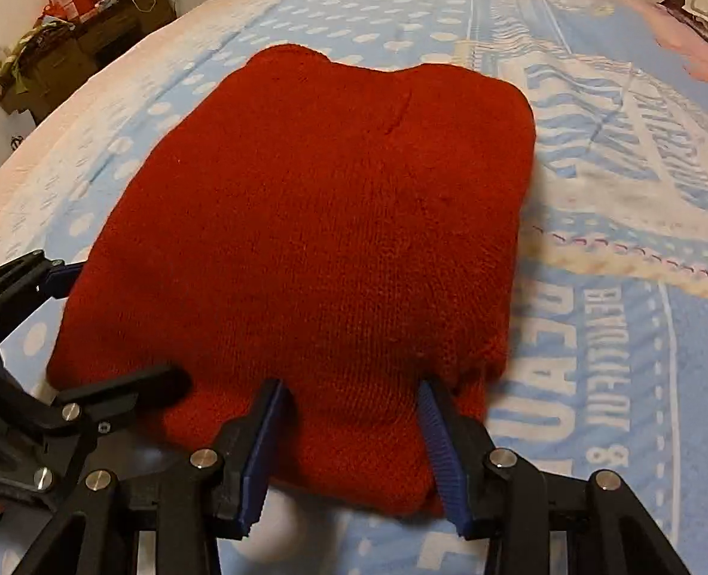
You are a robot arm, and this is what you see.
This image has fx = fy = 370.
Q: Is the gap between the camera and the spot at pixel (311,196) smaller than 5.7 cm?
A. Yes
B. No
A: B
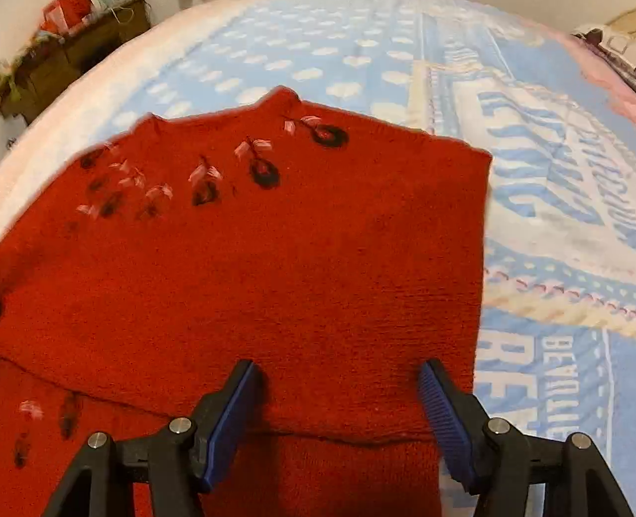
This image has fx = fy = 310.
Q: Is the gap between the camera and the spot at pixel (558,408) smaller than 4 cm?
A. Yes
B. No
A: B
